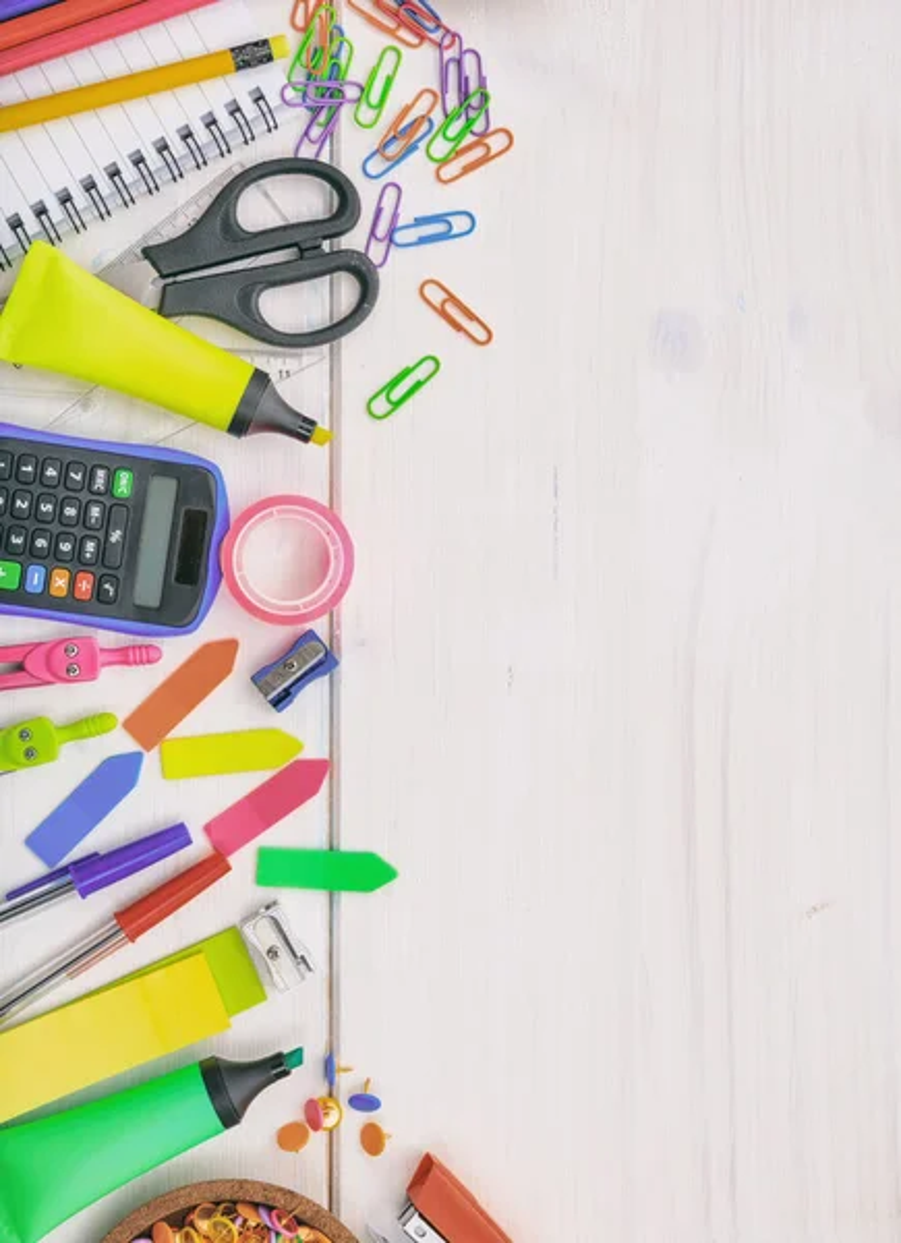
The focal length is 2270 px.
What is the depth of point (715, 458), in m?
0.78
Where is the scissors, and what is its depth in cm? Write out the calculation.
Position in the image: (235, 251)
Opposite edges: (112, 284), (365, 255)
Apparent size = sqrt((365 - 112)^2 + (284 - 255)^2) = 255 px
True size: about 8.4 cm
Distance = focal length * true size / apparent size = 2270 * 8.4 / 255 = 74.8 cm
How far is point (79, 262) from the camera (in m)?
0.75
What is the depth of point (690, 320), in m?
0.78
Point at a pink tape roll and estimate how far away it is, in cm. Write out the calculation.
Position in the image: (309, 525)
Opposite edges: (222, 570), (353, 552)
Apparent size = sqrt((353 - 222)^2 + (570 - 552)^2) = 132 px
True size: about 4.3 cm
Distance = focal length * true size / apparent size = 2270 * 4.3 / 132 = 73.9 cm
